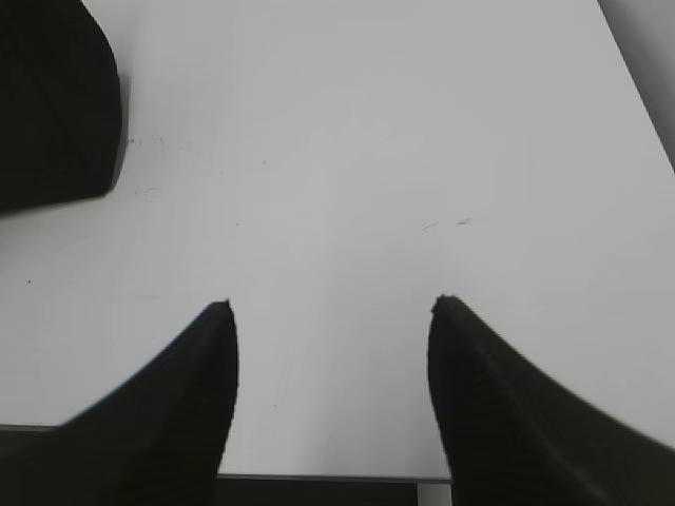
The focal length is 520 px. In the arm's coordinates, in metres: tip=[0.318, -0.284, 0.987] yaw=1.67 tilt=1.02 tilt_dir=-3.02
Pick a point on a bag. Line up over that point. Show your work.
Bag: pixel (54, 106)
Spot straight below the gripper: (342, 486)
Gap right in the picture: about -0.189 m
Gap up in the picture: about 0.224 m
Picture right, in the arm's axes = (cos(yaw), sin(yaw)) = (cos(1.67), sin(1.67)) = (-0.099, 0.995)
Picture up, in the arm's axes = (-sin(yaw), cos(yaw)) = (-0.995, -0.099)
Move = gap right * picture right + gap up * picture up = -0.189 * (-0.099, 0.995) + 0.224 * (-0.995, -0.099) = (-0.204, -0.210) m
New position = tip + move = (0.318, -0.284) + (-0.204, -0.210) = (0.114, -0.494) m
Length of the move = sqrt((-0.204)^2 + (-0.210)^2) = 0.293 m
Lined up before the move (within 0.02 m)? 0.293 >= 0.02, so no
